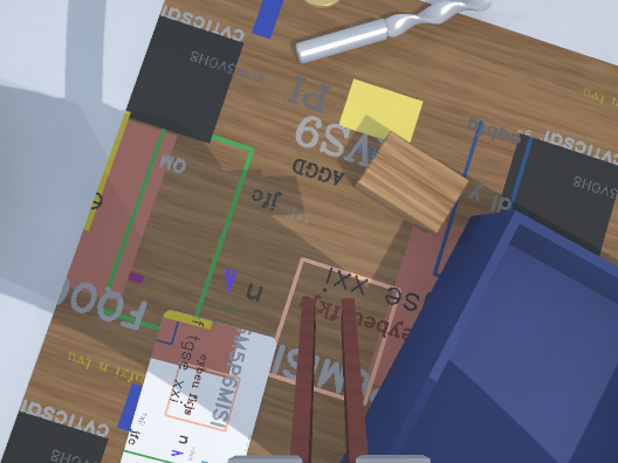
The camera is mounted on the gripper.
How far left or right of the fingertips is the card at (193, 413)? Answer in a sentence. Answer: My estimate is 2.4 inches to the left.
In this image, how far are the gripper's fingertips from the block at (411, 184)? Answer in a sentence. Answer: I estimate 2.8 inches.
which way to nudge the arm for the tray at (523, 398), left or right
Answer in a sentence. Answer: I'm going with right.
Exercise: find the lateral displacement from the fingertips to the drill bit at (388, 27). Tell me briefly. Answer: About 1.1 inches to the right, I think.
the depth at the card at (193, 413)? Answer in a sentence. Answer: The camera is 6.2 inches from the card at (193, 413).
